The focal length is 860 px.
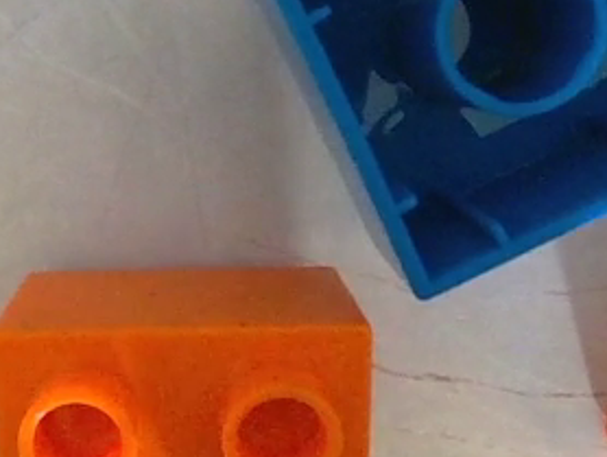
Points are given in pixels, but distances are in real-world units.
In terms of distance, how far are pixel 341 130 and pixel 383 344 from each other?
35 mm

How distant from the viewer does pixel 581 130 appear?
0.087 meters

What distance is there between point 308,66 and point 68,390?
0.032 meters

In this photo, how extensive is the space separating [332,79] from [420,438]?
0.158ft

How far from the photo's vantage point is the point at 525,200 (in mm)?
77

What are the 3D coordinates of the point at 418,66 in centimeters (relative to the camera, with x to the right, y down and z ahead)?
(0.9, -1.4, 7.4)

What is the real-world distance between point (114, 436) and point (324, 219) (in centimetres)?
3.3

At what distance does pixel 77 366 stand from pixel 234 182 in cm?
2.8

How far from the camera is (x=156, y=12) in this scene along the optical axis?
85 millimetres

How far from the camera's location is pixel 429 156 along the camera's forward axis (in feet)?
0.287

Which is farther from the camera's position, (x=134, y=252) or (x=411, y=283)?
(x=134, y=252)

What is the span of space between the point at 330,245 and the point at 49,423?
0.116 ft

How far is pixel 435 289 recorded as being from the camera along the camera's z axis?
2.74 inches

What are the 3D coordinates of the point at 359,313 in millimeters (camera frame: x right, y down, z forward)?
(5, 7, 75)

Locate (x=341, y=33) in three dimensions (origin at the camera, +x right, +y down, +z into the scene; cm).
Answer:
(0.4, -1.9, 8.5)

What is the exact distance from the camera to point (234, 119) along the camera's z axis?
0.289 ft

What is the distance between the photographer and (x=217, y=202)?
0.294 feet

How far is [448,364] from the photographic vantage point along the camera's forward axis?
9.6cm

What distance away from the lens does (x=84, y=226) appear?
0.088 m
